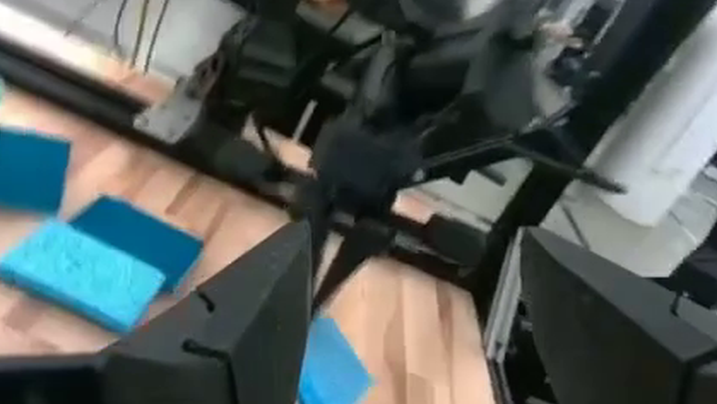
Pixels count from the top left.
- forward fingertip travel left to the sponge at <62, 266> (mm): 263
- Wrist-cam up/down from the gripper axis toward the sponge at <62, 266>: down
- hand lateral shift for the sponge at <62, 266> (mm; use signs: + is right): -245
